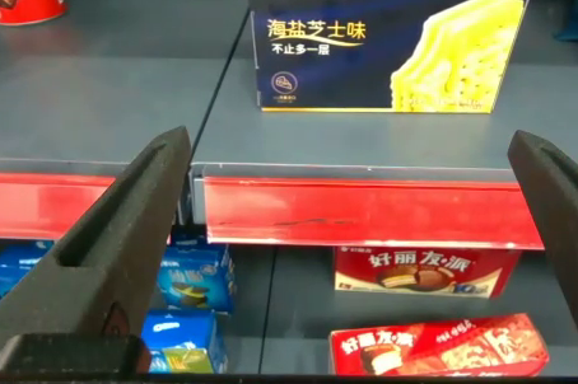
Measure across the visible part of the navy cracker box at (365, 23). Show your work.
Physical span ≈ 16.5 cm
Opposite edges: (253, 22), (519, 26)
Span in the image = √((519 − 253)² + (26 − 22)²) = 266 px
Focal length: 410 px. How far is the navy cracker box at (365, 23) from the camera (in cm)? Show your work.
Distance from the camera = focal length × physical span / span in the image = 410 × 16.5 / 266 = 25.4 cm
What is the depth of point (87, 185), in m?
0.25
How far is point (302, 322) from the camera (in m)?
0.62
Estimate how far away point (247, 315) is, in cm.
63.0
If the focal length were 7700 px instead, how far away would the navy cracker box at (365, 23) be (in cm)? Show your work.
Distance from the camera = focal length × physical span / span in the image = 7700 × 16.5 / 266 = 477.6 cm
